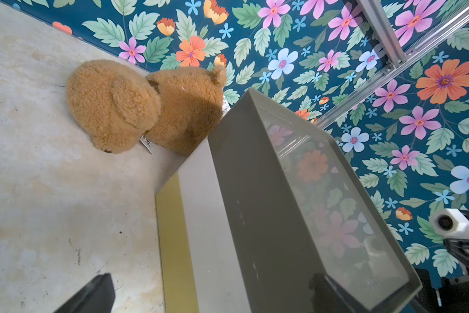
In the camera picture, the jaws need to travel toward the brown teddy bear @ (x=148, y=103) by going up.
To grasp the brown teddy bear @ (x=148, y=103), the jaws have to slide left.
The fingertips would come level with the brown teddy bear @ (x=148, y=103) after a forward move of 206 mm.
